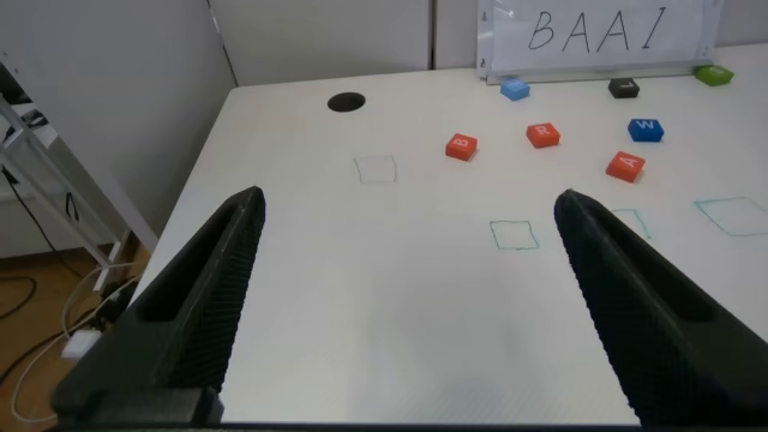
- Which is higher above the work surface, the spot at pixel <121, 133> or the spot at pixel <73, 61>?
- The spot at pixel <73, 61> is higher.
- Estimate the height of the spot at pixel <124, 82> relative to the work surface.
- Its height is 102 millimeters.
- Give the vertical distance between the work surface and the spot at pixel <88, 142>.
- Its height is 80 millimeters.
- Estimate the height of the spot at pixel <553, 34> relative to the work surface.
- It's 61 millimeters up.
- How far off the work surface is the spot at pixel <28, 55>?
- Its height is 174 millimeters.
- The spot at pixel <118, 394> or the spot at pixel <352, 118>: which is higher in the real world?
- It's the spot at pixel <118, 394>.
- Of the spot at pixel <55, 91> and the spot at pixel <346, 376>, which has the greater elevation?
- The spot at pixel <55, 91> is higher.
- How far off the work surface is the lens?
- The camera is at 303 millimeters.
